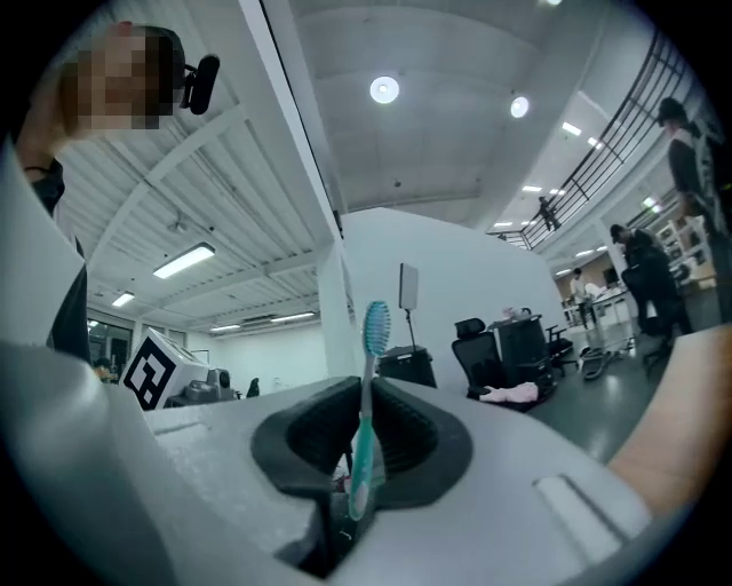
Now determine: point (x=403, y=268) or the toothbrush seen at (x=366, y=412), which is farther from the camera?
point (x=403, y=268)
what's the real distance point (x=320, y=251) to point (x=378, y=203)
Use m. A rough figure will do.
5.0
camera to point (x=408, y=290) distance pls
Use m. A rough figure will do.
1.5
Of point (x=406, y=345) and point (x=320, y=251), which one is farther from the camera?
point (x=406, y=345)
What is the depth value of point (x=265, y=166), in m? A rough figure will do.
1.1
